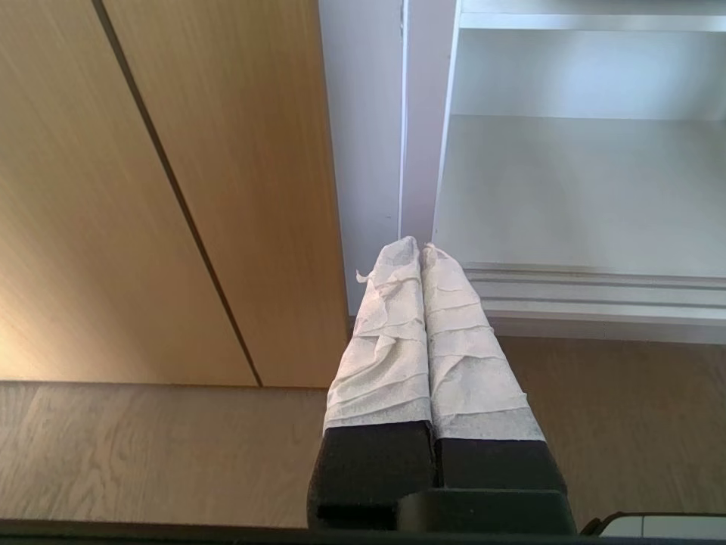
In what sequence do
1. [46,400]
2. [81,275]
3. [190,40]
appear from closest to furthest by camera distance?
[190,40] → [81,275] → [46,400]

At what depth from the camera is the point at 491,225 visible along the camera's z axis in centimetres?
96.5

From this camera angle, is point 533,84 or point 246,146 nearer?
point 246,146

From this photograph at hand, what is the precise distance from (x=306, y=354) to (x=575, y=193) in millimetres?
658

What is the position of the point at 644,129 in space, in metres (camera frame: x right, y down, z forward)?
(0.656, -0.334, 1.134)

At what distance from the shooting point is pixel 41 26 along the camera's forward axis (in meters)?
0.381

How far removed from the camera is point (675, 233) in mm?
941

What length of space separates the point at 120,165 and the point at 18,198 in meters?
0.136

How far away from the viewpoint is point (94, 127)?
1.470 feet

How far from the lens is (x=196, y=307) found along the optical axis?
660 millimetres

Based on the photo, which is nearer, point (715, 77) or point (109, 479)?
point (109, 479)

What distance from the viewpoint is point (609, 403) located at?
80.5 centimetres

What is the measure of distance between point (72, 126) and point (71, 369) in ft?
1.669

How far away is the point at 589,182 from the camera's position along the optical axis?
1.031 metres

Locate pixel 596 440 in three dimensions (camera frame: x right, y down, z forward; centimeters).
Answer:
(37.0, 26.6, 76.8)

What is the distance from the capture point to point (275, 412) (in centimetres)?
81.0

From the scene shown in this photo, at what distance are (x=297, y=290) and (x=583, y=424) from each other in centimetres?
51.7
